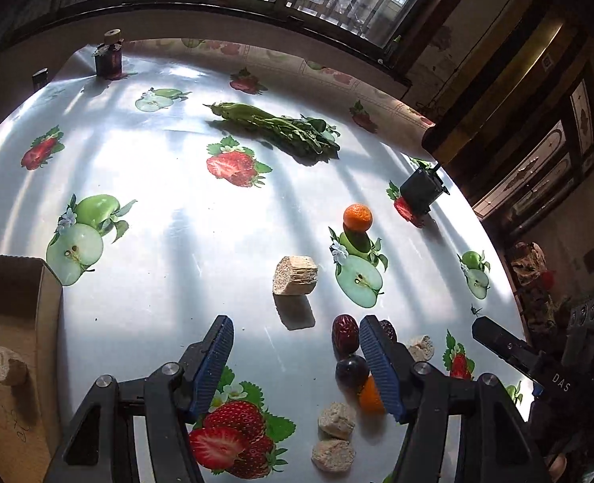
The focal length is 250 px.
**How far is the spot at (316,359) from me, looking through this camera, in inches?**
6.7 in

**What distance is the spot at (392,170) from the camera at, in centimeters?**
41.1 cm

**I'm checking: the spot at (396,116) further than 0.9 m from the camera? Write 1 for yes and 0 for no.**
0

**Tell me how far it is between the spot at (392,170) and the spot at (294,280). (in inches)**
13.3 in

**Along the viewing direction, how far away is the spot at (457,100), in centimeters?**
97.1 cm

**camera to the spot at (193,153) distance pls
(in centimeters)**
23.9 cm

